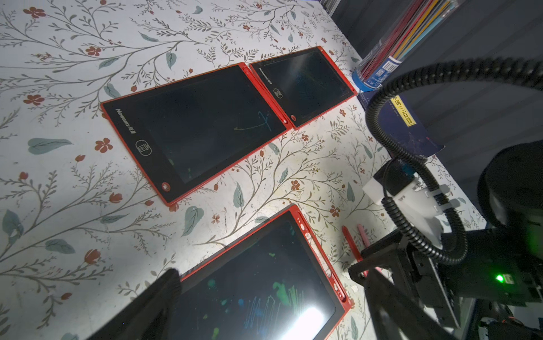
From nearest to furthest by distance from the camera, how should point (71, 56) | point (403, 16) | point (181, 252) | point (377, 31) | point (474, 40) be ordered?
point (181, 252) < point (71, 56) < point (403, 16) < point (474, 40) < point (377, 31)

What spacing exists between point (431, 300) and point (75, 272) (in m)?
0.32

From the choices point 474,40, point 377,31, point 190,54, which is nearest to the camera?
point 190,54

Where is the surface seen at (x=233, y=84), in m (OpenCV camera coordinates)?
(-0.063, -0.132, 0.314)

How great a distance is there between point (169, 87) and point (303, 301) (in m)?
0.32

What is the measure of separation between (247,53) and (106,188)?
30.4cm

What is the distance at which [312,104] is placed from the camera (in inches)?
14.55

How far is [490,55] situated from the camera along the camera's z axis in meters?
0.40

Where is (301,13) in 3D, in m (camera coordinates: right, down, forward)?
(0.079, -0.377, 0.491)

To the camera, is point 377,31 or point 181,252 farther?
point 377,31

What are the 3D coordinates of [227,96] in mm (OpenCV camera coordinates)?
(-69, -108, 300)

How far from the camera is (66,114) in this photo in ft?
0.69

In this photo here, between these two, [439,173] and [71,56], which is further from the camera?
[439,173]

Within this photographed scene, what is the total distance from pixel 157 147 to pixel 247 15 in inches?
13.38

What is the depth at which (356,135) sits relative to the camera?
391mm

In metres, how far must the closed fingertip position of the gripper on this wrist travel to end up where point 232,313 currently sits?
0.14

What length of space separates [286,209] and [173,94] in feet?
0.72

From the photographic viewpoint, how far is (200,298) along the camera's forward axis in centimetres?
19.3

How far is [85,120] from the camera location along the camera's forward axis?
21.5 cm

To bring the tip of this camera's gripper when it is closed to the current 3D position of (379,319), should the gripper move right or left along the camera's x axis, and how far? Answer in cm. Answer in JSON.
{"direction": "right", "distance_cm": 4.7}

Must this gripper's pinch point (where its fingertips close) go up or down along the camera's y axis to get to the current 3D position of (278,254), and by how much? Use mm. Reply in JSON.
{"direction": "down", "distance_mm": 49}

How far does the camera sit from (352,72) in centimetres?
47.9

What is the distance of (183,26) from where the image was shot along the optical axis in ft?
1.06

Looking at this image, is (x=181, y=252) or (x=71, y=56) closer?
(x=181, y=252)

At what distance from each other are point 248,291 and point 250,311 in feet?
0.06

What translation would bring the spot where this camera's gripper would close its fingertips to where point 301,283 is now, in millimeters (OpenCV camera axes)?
(37, 82, 141)

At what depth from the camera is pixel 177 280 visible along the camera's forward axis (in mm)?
92
